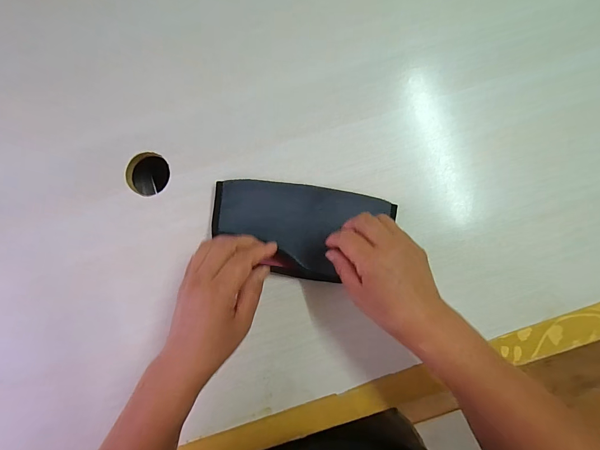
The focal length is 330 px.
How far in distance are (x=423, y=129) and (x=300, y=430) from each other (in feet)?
1.301

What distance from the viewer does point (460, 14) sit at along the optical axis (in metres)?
0.430

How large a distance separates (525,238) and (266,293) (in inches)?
12.90

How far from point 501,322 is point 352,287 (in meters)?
0.219

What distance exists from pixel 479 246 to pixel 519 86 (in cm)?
20.8

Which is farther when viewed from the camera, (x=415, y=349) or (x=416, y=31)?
(x=416, y=31)

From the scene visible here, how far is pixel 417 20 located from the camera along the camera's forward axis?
435mm

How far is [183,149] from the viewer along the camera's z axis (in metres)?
0.407

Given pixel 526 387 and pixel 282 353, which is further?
pixel 282 353

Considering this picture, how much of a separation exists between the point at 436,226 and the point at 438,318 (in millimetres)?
158

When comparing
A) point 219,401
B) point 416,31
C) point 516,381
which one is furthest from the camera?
point 416,31

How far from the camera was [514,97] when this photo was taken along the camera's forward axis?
41.1 cm

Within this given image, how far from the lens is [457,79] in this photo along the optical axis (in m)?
0.410

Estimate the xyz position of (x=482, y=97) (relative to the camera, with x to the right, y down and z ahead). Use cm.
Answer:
(22.9, -16.1, 41.0)

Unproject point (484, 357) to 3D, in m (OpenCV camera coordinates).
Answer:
(0.159, 0.115, 0.281)

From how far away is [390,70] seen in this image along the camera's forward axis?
16.46 inches

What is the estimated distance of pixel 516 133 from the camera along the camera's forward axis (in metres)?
0.415

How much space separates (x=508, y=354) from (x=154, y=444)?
1.303 feet

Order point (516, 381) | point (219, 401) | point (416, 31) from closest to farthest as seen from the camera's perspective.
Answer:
point (516, 381) < point (219, 401) < point (416, 31)

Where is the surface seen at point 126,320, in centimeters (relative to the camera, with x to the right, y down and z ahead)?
(-20.6, 11.4, 38.8)

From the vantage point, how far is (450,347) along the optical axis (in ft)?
0.933

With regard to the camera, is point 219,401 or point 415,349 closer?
point 415,349

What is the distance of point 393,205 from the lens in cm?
39.5
